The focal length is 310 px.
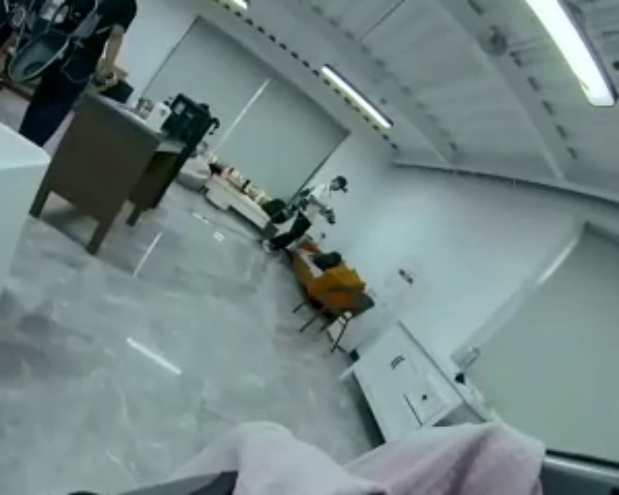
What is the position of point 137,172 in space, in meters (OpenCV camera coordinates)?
(-0.839, -0.407, 1.444)

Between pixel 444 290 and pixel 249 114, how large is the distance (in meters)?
3.81

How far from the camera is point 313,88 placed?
194.85 inches

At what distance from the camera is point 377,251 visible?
4.65 meters

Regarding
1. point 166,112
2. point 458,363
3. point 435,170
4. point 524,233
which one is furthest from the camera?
point 435,170

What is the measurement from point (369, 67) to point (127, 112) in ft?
10.91

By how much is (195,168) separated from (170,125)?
254.1 centimetres

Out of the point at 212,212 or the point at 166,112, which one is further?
the point at 212,212

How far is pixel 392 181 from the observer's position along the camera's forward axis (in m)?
5.68

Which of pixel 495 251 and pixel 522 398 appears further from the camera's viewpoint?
pixel 495 251

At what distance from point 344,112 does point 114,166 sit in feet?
14.37

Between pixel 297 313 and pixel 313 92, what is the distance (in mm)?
3579

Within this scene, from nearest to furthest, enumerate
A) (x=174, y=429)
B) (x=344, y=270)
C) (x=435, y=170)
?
(x=174, y=429)
(x=344, y=270)
(x=435, y=170)

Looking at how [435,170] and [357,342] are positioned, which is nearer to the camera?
[357,342]

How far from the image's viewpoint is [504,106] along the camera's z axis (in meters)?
2.87

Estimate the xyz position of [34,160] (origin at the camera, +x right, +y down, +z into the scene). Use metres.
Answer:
(-0.771, -0.298, 0.710)

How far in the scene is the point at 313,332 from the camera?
319.9cm

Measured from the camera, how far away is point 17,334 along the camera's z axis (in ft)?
2.49

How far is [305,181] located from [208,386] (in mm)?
4369

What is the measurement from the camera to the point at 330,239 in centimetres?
566.0

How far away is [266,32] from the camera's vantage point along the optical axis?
4.53 meters

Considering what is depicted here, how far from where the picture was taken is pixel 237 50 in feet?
15.17

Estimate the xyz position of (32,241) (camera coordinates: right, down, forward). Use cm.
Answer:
(-133.7, -9.8, 119.4)
